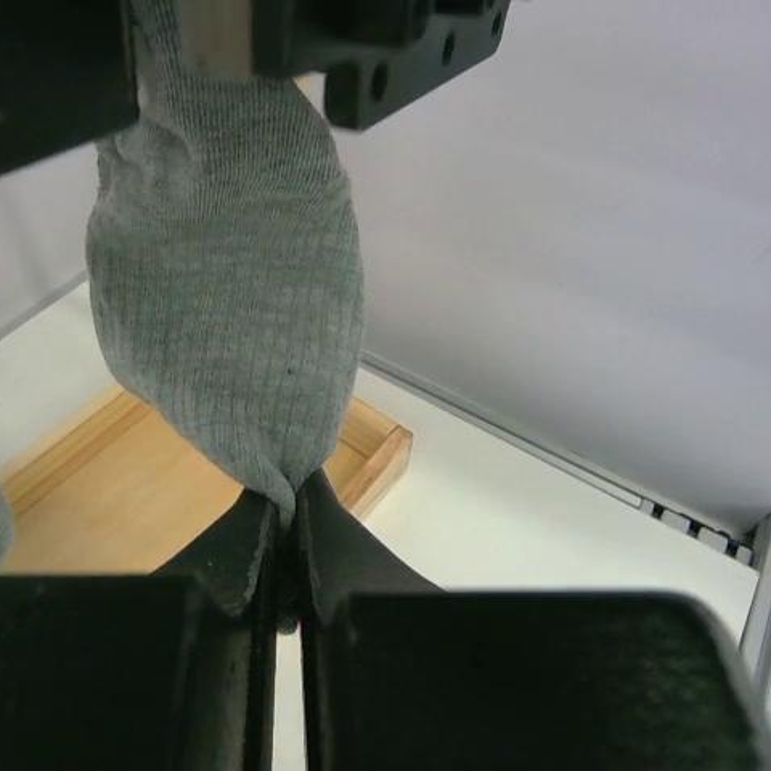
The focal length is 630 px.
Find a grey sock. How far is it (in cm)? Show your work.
Position in the image: (225, 265)
Endpoints: (89, 242), (361, 274)
Size in pixels = sqrt((361 - 89)^2 + (274 - 242)^2) = 274 px
Physical size ≈ 5.2 cm
Depth = focal length * physical size / size in pixels = 630 * 5.2 / 274 = 12.0 cm
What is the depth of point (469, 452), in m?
0.561
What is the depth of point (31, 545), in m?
0.507
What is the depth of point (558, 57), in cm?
40.3
